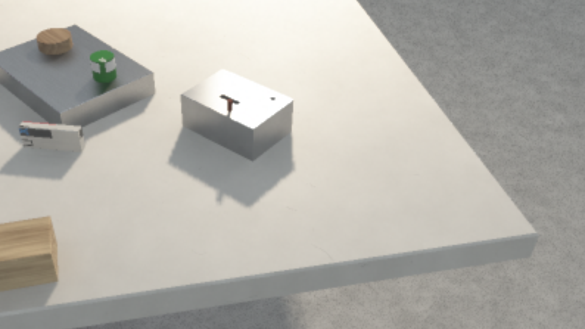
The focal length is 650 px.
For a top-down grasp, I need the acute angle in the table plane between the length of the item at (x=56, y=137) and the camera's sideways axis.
5 deg
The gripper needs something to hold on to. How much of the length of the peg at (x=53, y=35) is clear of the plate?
1.4 centimetres
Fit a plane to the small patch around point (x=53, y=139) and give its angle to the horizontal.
90 deg
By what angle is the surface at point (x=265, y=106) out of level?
2 deg
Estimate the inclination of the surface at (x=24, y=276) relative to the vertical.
0 deg
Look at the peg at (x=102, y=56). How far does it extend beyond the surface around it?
2.4 centimetres
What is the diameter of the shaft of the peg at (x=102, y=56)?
2.5 centimetres
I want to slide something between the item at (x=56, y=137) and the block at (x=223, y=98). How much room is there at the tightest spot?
9.8 centimetres
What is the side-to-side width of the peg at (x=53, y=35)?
3.8 centimetres
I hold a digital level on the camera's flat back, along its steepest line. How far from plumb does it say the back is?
39 deg
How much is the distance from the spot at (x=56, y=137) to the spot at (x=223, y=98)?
16.3 centimetres
